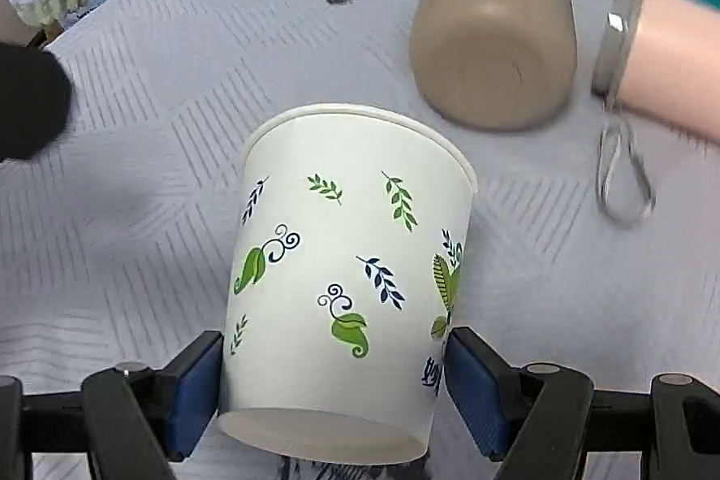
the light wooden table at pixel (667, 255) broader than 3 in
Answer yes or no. Not in the image.
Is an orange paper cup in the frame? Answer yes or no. No.
